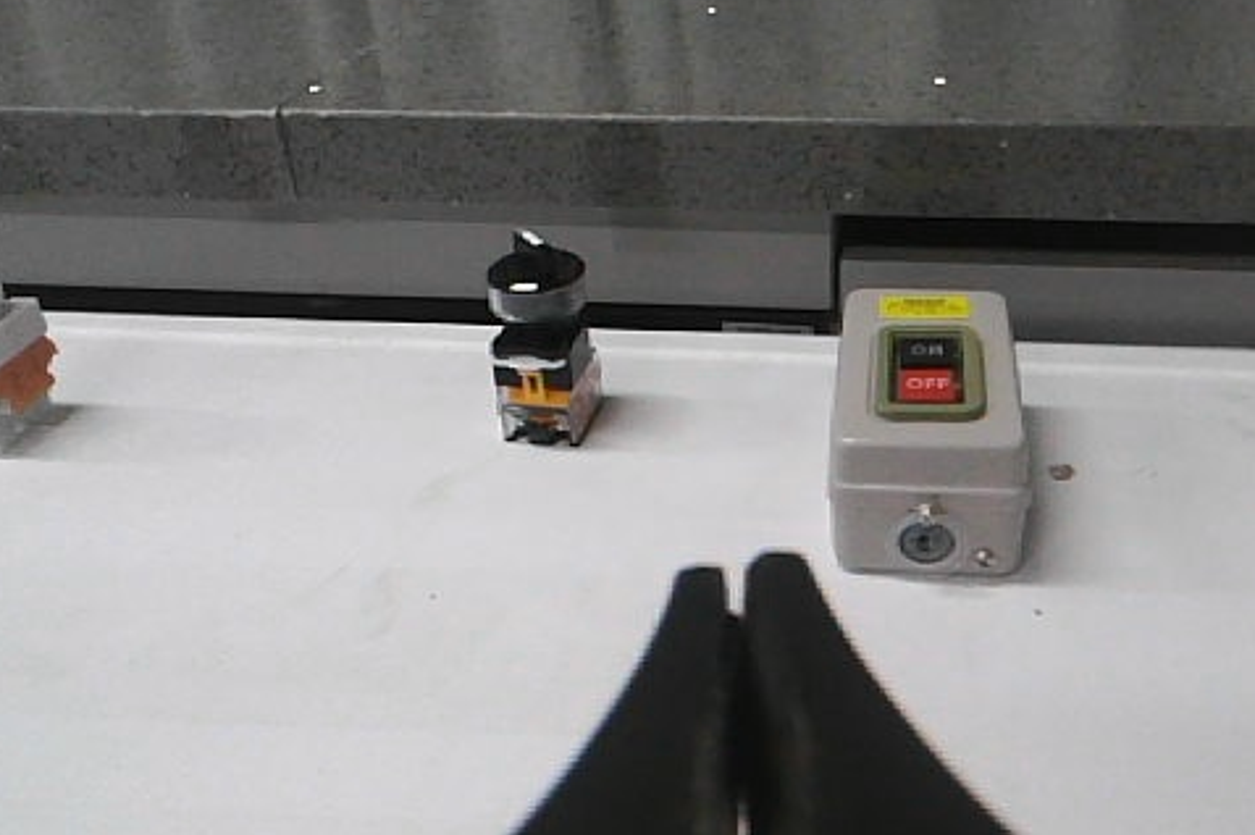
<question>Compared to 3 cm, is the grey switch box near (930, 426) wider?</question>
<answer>yes</answer>
